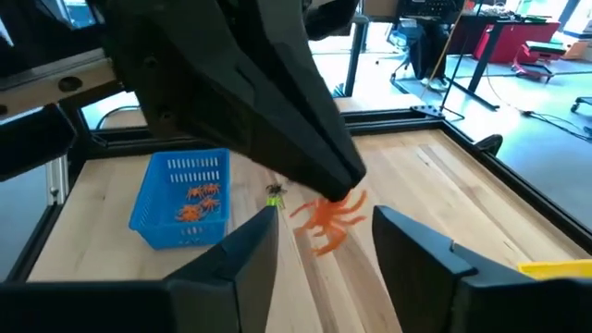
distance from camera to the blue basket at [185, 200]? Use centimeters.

45.5 centimeters

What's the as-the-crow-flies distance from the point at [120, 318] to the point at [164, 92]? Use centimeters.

8.0 centimeters

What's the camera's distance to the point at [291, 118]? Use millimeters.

94 millimeters

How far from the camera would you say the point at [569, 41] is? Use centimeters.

396.3 centimeters

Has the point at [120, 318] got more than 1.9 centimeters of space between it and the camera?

yes

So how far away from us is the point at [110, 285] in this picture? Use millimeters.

35 millimeters

